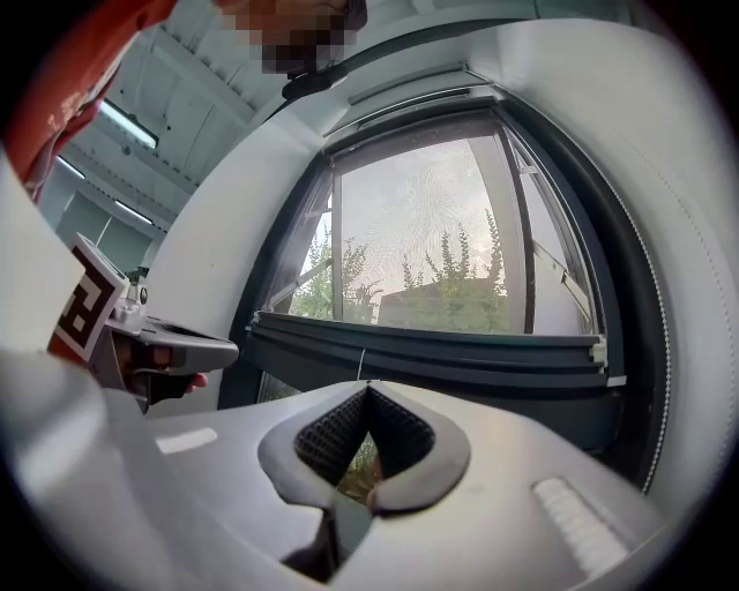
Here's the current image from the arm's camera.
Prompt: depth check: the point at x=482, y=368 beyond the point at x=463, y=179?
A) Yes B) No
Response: B

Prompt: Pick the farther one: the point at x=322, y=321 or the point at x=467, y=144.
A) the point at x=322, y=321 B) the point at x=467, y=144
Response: B

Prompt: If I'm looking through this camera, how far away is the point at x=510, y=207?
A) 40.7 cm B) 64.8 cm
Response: A

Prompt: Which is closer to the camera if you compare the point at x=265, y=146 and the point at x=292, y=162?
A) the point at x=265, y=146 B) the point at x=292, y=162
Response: A

